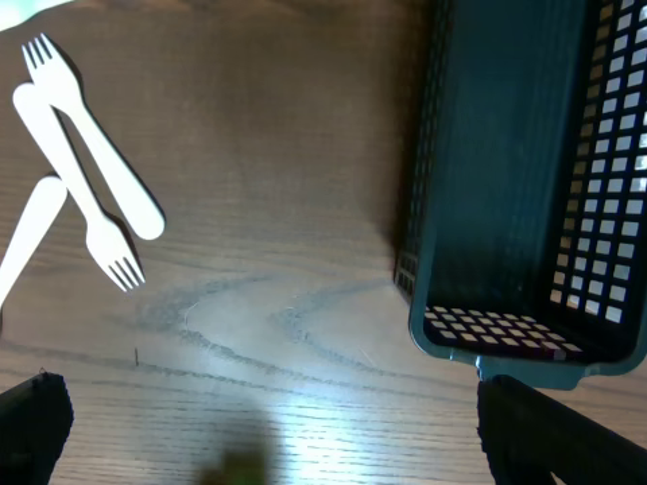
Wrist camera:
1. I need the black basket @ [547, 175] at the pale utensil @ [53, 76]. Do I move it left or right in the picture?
left
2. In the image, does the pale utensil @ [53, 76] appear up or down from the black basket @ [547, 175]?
up
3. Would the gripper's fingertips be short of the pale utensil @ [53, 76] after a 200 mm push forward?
yes
